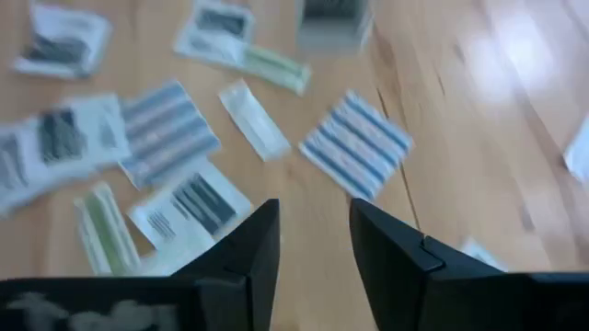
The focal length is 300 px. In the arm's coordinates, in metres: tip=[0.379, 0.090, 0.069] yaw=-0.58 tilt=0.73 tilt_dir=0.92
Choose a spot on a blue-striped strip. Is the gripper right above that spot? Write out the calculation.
Blue-striped strip: pixel (317, 153)
Going straight down, the gripper lands at: (302, 240)
Offset right in the image ≈ 0.012 m
Offset up in the image ≈ 0.058 m
Image right, in the arm's axes = (cos(yaw), sin(yaw)) = (cos(-0.58), sin(-0.58)) = (0.836, -0.548)
Image up, in the arm's axes = (-sin(yaw), cos(yaw)) = (0.548, 0.836)
Move = offset right × image right + offset up × image up = 0.012 × (0.836, -0.548) + 0.058 × (0.548, 0.836) = (0.042, 0.042) m
Target = tip + move = (0.379, 0.090) + (0.042, 0.042) = (0.421, 0.132) m
Length of the move = √(0.042² + 0.042²) = 0.059 m
Lined up (within 0.02 m)? 0.059 ≥ 0.02, so no
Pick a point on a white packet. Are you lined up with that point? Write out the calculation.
White packet: pixel (252, 119)
Going straight down, the gripper lands at: (302, 240)
Offset right in the image ≈ -0.034 m
Offset up in the image ≈ 0.081 m
Image right, in the arm's axes = (cos(yaw), sin(yaw)) = (cos(-0.58), sin(-0.58)) = (0.836, -0.548)
Image up, in the arm's axes = (-sin(yaw), cos(yaw)) = (0.548, 0.836)
Move = offset right × image right + offset up × image up = -0.034 × (0.836, -0.548) + 0.081 × (0.548, 0.836) = (0.016, 0.086) m
Target = tip + move = (0.379, 0.090) + (0.016, 0.086) = (0.395, 0.176) m
Length of the move = √(0.016² + 0.086²) = 0.087 m
Lined up (within 0.02 m)? 0.087 ≥ 0.02, so no
